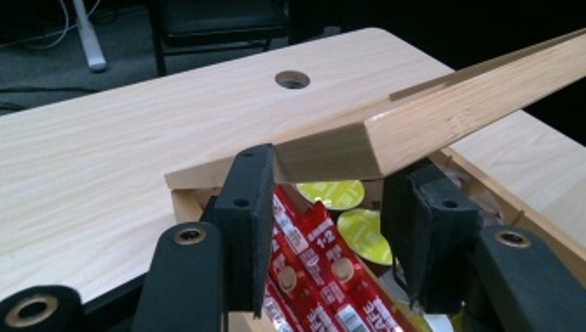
**Question:** What's the range from the camera to the tea box lid at (415, 128), in cm? Reply in plain English.
**Answer:** I'd estimate 8.5 centimetres.

**Question:** is the spot at (325, 96) nearer to camera compared to the spot at (344, 11)
Yes or no?
**Answer:** Yes.

**Question:** How far is the spot at (543, 194) from me, looking through this camera, in cm? Reply in plain English.
**Answer:** I'd say 40.8 centimetres.

**Question:** Okay, the spot at (300, 245) versus the spot at (95, 14): which one's closer to the camera? Reply in plain English.
**Answer:** The spot at (300, 245).

**Question:** I need to know which is nearer the camera, the spot at (485, 32) or the spot at (203, 62). Reply in plain English.
**Answer:** The nearer one is the spot at (485, 32).

